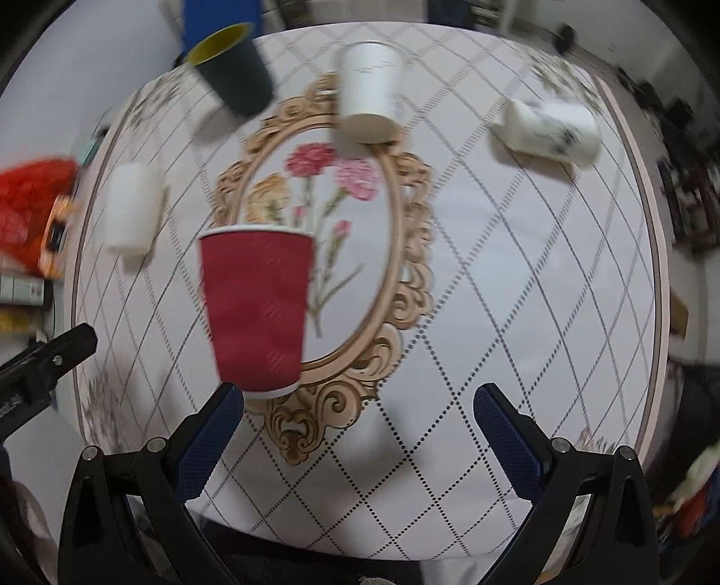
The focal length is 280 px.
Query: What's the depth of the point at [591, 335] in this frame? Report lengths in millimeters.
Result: 202 mm
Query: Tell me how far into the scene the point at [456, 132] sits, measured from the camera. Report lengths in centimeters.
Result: 22.7 cm
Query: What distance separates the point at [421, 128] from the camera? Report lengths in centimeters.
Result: 23.0 cm
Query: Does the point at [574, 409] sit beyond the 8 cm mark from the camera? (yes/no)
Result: Yes
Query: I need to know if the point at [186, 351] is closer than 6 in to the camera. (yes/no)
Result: No
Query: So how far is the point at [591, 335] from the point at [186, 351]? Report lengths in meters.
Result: 0.434 m
